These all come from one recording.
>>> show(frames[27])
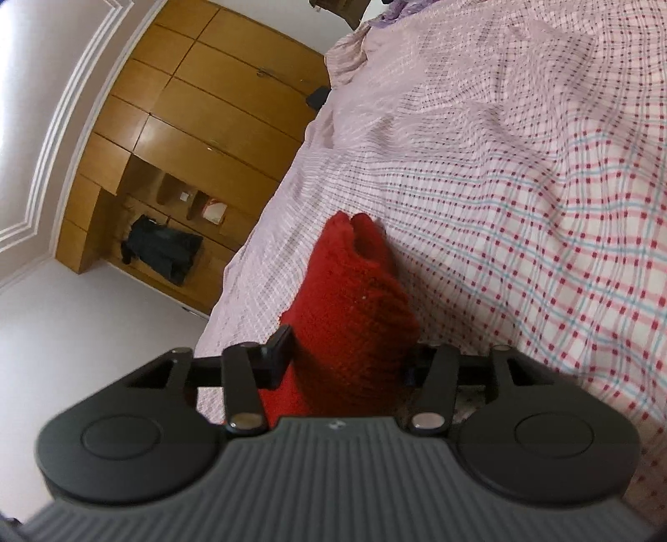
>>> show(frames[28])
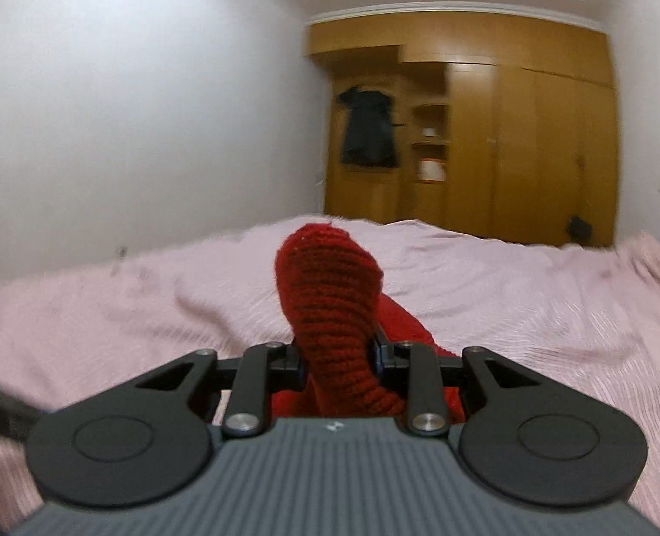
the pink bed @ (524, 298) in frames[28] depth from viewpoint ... 22.4 inches
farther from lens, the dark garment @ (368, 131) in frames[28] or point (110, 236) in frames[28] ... The dark garment @ (368, 131) in frames[28]
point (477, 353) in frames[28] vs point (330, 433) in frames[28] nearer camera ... Point (330, 433) in frames[28]
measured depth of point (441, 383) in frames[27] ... 2.8 inches
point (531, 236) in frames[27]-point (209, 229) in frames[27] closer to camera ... Point (531, 236) in frames[27]
